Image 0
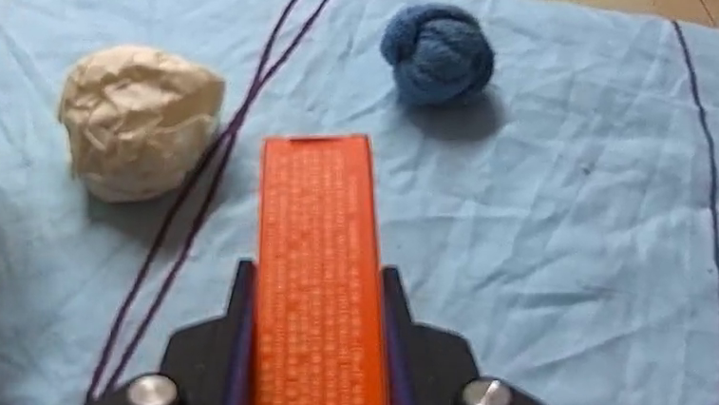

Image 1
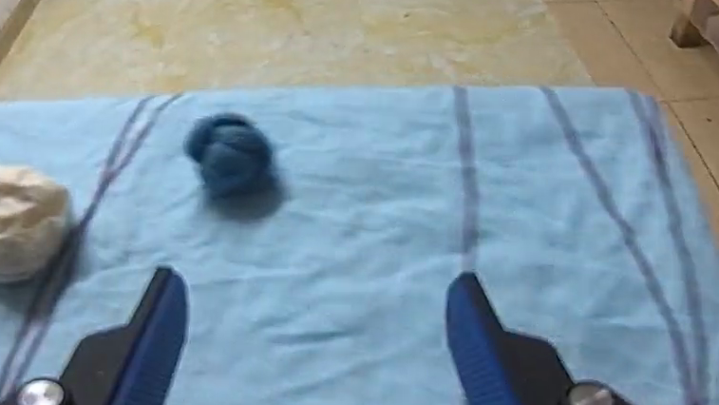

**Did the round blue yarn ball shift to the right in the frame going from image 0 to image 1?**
no

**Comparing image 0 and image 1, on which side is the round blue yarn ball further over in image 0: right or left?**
right

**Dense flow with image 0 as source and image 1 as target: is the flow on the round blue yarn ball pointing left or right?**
left

